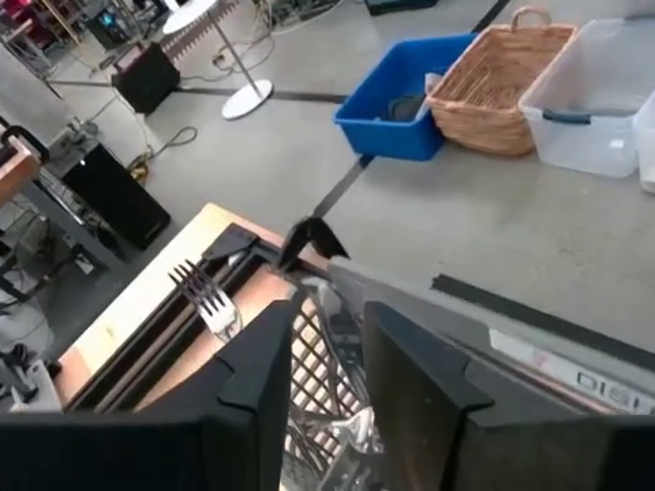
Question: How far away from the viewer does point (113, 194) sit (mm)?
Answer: It's roughly 2117mm from the lens.

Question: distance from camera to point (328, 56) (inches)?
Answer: About 110in.

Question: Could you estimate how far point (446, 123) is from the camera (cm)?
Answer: 162cm or so.

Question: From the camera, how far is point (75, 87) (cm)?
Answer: Close to 487cm.

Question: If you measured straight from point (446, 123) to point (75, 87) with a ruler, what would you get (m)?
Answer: Just about 4.87m.

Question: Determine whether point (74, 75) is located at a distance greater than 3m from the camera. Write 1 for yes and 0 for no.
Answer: 1

